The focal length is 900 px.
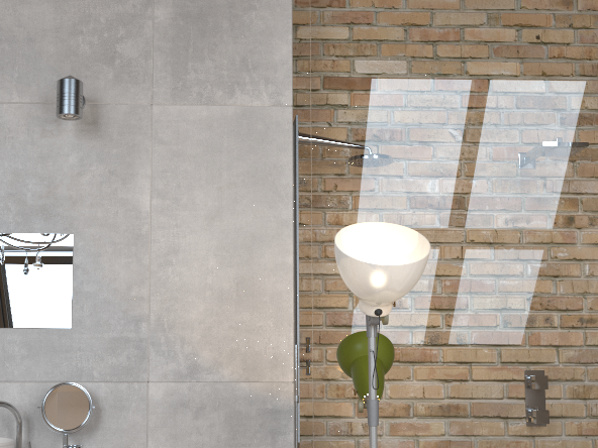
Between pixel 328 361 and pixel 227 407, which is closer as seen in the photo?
pixel 328 361

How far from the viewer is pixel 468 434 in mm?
2953

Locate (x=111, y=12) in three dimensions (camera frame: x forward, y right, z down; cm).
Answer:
(370, -78, -88)

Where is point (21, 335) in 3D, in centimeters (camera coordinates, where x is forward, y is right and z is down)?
(347, -110, 44)

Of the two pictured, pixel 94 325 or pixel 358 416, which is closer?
pixel 358 416

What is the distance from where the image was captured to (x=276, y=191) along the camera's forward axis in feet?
12.0

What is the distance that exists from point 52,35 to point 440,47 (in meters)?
1.60

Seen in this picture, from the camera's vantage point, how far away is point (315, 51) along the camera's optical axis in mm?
3102

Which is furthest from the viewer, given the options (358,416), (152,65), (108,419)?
(152,65)

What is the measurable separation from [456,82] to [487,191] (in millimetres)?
390

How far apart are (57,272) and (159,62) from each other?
3.16 feet

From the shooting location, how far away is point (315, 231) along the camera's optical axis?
3005 mm

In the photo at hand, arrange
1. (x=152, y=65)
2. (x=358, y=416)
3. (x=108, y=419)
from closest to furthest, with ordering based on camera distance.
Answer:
(x=358, y=416) < (x=108, y=419) < (x=152, y=65)

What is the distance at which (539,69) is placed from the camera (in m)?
3.17

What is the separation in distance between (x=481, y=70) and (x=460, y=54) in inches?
3.5

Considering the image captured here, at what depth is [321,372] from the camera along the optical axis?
9.63 ft

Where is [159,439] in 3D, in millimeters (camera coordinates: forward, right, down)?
(3458, -549, 847)

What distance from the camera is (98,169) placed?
360 centimetres

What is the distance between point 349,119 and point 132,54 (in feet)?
3.62

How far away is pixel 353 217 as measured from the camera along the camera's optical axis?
9.93 ft

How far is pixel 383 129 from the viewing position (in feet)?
10.1

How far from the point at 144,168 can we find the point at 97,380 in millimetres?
877

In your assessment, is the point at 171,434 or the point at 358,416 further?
the point at 171,434
